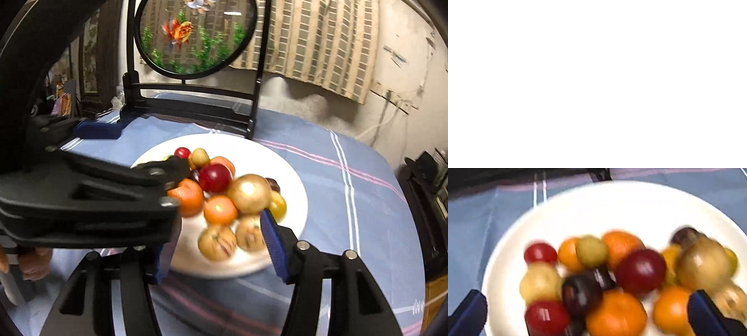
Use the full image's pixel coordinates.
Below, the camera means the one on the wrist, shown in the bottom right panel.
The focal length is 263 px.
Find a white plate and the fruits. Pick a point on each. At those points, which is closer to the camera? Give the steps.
White plate: pixel (628, 207), depth ≈ 29.3 cm
Fruits: pixel (640, 271), depth ≈ 18.9 cm
Comparison: 18.9 < 29.3
Closer: fruits
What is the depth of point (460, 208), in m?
0.333
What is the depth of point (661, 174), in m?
0.352
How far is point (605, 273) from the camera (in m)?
0.220
